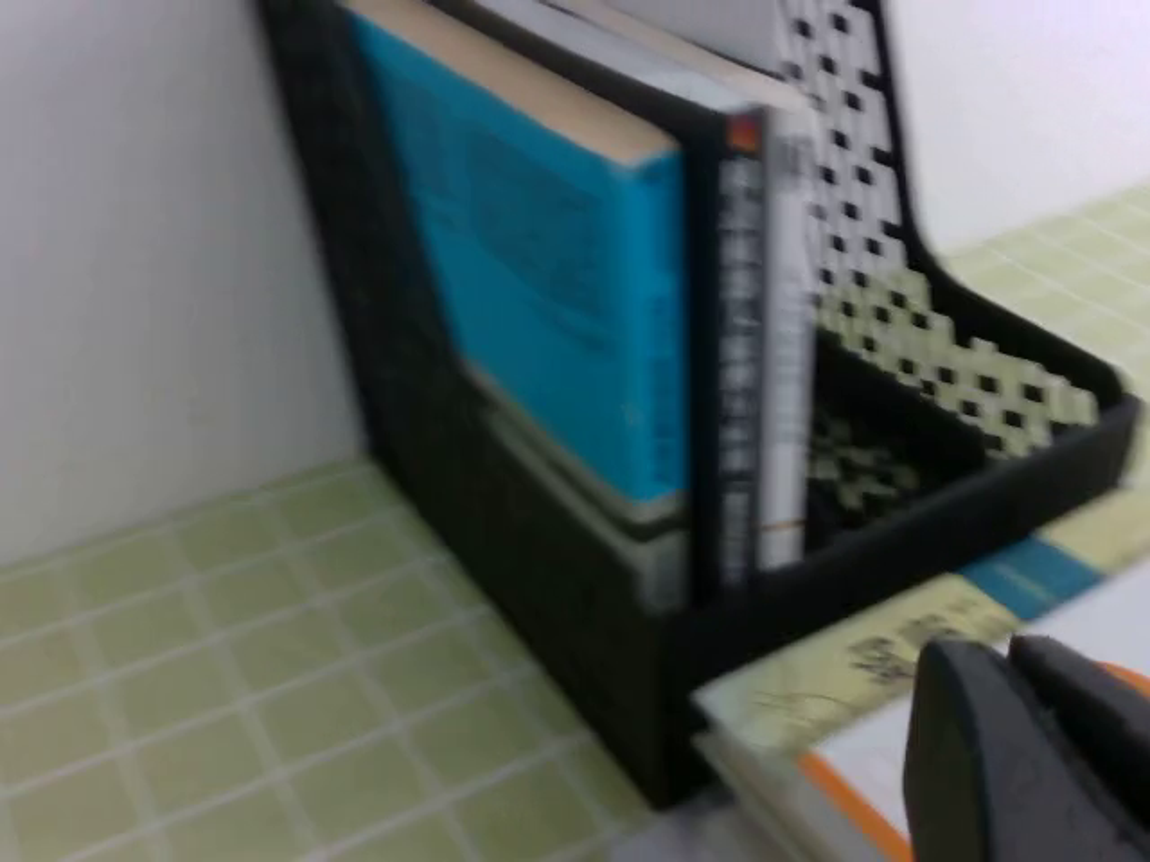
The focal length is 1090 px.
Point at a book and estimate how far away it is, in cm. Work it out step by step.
Position in the image: (545, 193)
Edges: (501, 45), (656, 520)
Size in pixels = sqrt((656 - 501)**2 + (520 - 45)**2) = 500 px
Real size ~ 17.0 cm
Depth = focal length * real size / size in pixels = 1090 * 17.0 / 500 = 37.1 cm
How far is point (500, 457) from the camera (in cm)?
45.3
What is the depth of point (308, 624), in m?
0.530
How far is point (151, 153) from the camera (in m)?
0.471
